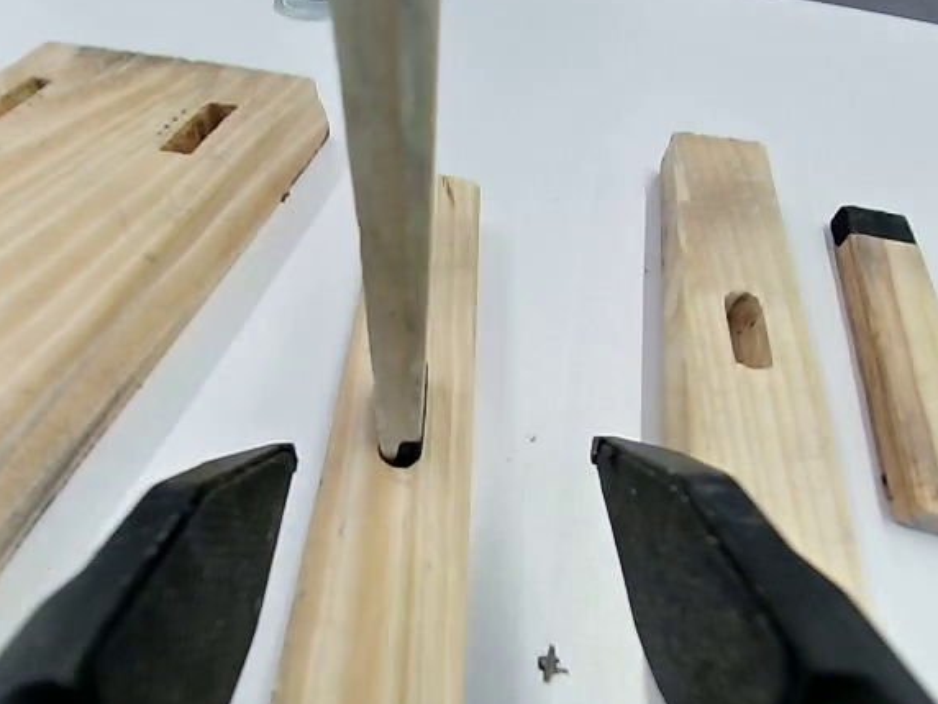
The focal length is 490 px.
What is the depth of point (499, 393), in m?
0.166
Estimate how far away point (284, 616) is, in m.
0.127
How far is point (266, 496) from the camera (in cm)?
8.7
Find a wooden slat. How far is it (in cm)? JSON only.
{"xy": [746, 411], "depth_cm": 14.2}
